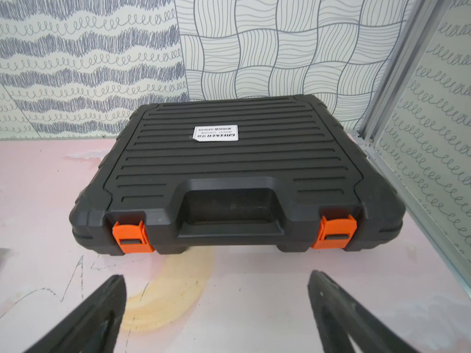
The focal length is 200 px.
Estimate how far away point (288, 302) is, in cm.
21.3
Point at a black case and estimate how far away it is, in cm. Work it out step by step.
Position in the image: (250, 191)
Edges: (94, 177), (377, 172)
Size in the image = √((377 − 94)² + (177 − 172)²) = 283 px
True size ≈ 34.2 cm
Distance = focal length × true size / size in the image = 200 × 34.2 / 283 = 24.2 cm
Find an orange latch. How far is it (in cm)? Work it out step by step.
Position in the image: (337, 230)
Edges: (318, 232), (355, 231)
Size in the image = √((355 − 318)² + (232 − 231)²) = 37 px
True size ≈ 3.8 cm
Distance = focal length × true size / size in the image = 200 × 3.8 / 37 = 20.5 cm
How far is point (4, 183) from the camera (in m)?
0.382
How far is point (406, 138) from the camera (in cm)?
36.9
